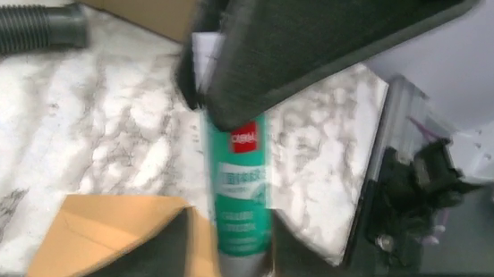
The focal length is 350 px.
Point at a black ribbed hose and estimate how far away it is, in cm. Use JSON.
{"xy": [1, 29], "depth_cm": 36.5}
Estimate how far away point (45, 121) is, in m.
0.386
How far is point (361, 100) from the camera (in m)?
0.666
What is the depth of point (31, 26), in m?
0.379
